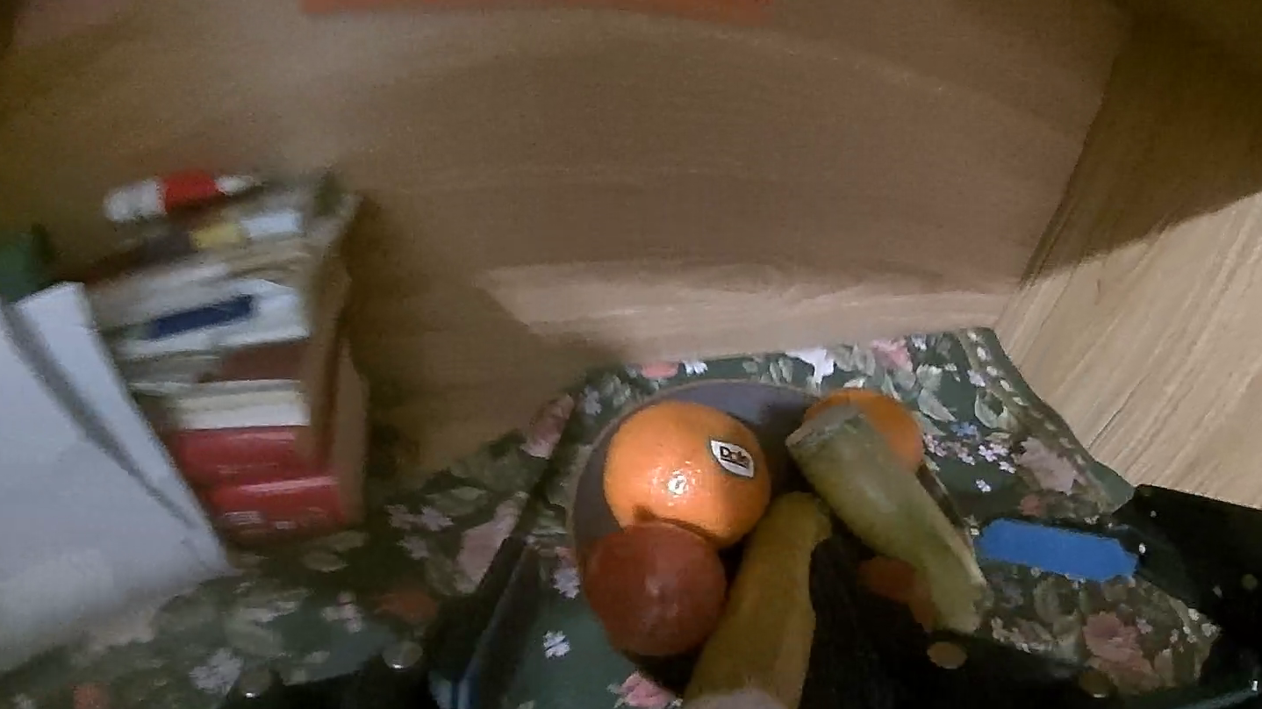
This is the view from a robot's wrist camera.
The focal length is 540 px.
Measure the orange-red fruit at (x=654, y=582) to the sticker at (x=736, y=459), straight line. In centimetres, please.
Estimated: 6 centimetres.
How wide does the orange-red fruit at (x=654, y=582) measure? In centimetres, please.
Just about 4 centimetres.
